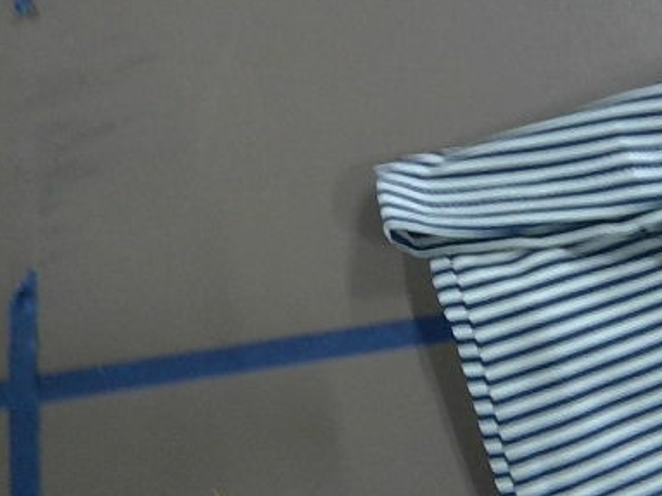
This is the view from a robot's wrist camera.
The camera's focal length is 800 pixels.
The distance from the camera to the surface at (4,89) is 12.1 inches.
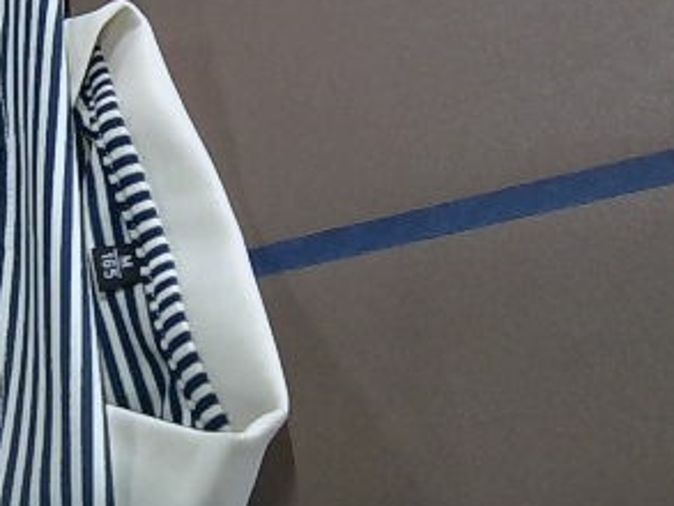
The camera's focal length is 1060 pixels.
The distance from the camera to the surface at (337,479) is 11.0 inches.
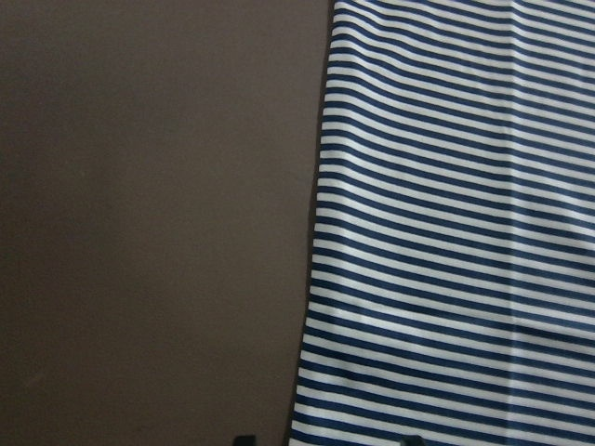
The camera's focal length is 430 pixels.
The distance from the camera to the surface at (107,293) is 6.6 inches.
